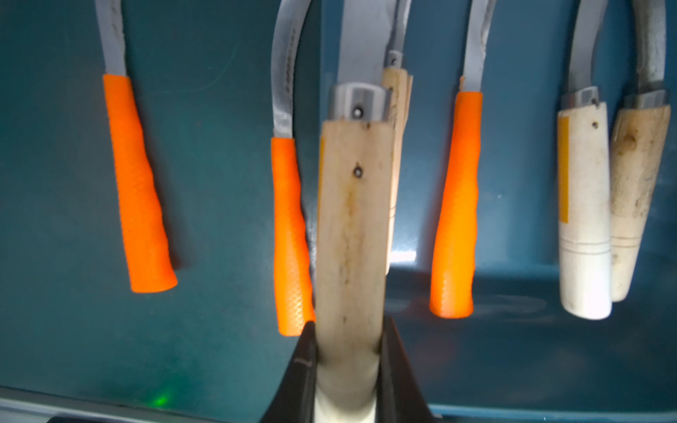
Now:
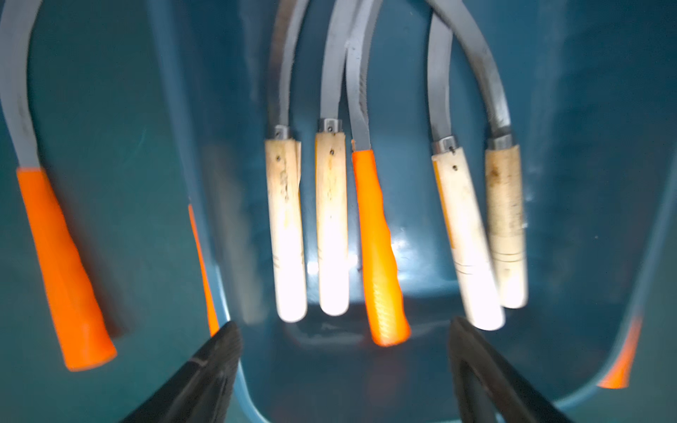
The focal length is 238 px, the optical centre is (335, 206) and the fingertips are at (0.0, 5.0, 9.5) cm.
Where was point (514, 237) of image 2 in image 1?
[636, 218]
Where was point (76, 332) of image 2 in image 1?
[143, 255]
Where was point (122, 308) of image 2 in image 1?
[186, 239]
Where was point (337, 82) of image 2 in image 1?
[462, 5]
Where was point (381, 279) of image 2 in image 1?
[460, 244]
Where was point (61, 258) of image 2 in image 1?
[137, 175]
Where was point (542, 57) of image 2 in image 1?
out of view
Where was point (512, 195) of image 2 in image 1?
[648, 167]
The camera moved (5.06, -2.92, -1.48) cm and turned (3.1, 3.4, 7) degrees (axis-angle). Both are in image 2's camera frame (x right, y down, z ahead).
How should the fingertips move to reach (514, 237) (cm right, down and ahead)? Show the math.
Same point in image 1: (636, 218)
Lens distortion: small
With the camera's turn undone = (636, 218) rotated by (-3.1, -3.4, -7) degrees = (602, 196)
Parallax in x = 602 - 514 = 88 px
Pixels from centre = 602 - 335 = 267 px
Depth = (focal length * move right - pixels from centre * move ahead) / parallax = (238 * 5.06 - 267 * (-1.48)) / 88 = (1204.28 - (-395.16)) / 88 = 1599.44 / 88 = 18.2 cm
Right of the camera: about 13.7 cm
Down from the camera: about 2.2 cm
Offset = (right, down, depth) - fingertips = (13.7, 2.2, 18.2) - (0.0, 5.0, 9.5) = (13.7, -2.8, 8.7) cm
Between the fingers? no
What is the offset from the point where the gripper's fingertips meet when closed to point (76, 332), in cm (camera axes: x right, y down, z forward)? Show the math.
Same point in image 1: (143, 255)
Lens distortion: small
With the camera's turn undone = (143, 255) rotated by (-3.1, -3.4, -7) degrees = (124, 297)
Parallax in x = 124 - 76 = 48 px
Pixels from centre = 124 - 335 = -211 px
Depth = (focal length * move right - pixels from centre * move ahead) / parallax = (238 * 5.06 - (-211) * (-1.48)) / 48 = (1204.28 - 312.28) / 48 = 892 / 48 = 18.6 cm
Right of the camera: about -20.4 cm
Down from the camera: about 9.4 cm
Offset = (right, down, depth) - fingertips = (-20.4, 9.4, 18.6) - (0.0, 5.0, 9.5) = (-20.4, 4.4, 9.1) cm
Between the fingers? no
